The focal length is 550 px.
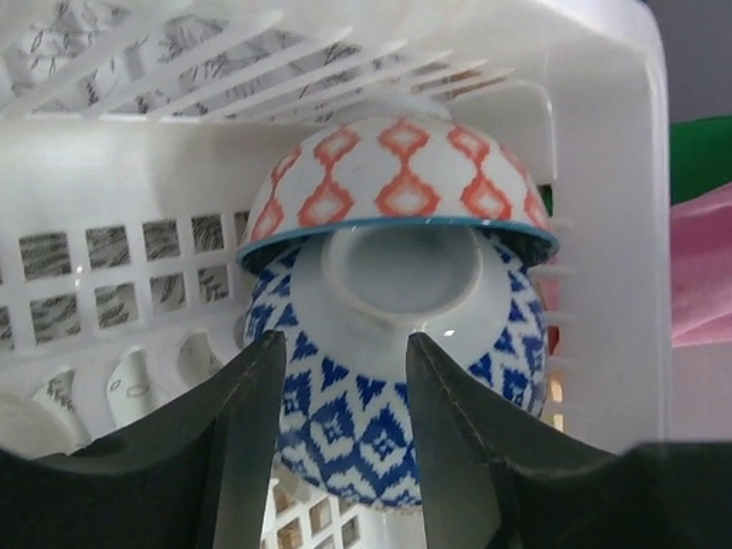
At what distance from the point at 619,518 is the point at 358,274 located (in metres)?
0.14

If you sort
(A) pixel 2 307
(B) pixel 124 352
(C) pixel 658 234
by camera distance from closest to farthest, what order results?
(A) pixel 2 307 < (B) pixel 124 352 < (C) pixel 658 234

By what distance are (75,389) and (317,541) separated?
0.466 ft

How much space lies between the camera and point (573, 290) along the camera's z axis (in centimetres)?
23.1

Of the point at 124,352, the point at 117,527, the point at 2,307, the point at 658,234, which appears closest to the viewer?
the point at 117,527

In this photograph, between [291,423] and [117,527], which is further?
[291,423]

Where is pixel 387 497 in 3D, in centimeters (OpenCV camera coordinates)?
(0.7, 6.8, 16.9)

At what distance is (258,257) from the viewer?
19.6cm

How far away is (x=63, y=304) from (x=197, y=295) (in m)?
0.04

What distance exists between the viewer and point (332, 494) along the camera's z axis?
173 mm

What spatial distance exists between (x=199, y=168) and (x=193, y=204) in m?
0.01

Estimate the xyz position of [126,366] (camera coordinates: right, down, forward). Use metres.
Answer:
(-0.078, 0.030, 0.178)

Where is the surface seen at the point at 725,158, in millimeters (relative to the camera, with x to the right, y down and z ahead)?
(181, -59, 279)

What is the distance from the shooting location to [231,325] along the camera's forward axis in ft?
0.68

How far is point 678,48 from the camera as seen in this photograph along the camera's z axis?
0.47 m

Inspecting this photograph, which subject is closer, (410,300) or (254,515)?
(254,515)

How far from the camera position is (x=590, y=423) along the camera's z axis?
0.789 ft

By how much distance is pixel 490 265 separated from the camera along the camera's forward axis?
180mm

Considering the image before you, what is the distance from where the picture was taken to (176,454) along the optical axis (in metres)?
0.07

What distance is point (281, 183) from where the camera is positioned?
0.18 meters

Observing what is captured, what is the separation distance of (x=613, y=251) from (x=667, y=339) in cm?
4.0

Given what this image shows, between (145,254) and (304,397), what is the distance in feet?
0.23

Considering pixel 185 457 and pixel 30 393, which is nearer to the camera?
pixel 185 457
